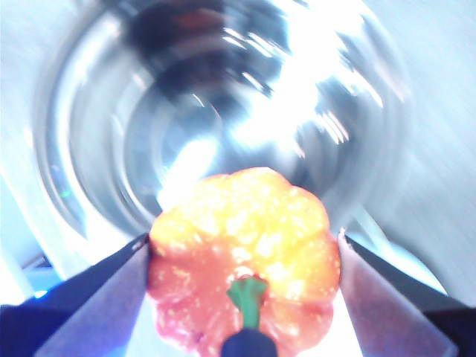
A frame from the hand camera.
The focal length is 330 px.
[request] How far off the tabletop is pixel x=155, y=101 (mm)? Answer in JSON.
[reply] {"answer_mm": 42}
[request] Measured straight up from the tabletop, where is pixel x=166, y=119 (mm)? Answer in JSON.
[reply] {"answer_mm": 32}
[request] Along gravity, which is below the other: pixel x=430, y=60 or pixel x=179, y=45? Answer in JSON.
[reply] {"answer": "pixel x=430, y=60"}
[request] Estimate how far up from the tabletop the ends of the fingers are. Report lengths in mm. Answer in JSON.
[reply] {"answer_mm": 207}
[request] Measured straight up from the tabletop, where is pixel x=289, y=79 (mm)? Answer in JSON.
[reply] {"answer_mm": 32}
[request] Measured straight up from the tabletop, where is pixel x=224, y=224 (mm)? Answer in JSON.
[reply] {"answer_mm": 231}
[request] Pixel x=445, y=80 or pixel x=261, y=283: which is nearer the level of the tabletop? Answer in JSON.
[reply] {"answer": "pixel x=445, y=80"}
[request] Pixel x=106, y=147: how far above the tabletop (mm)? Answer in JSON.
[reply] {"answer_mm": 60}
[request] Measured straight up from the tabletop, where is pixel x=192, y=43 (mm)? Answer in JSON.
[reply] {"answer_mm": 66}
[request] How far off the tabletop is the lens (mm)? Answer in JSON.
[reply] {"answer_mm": 342}
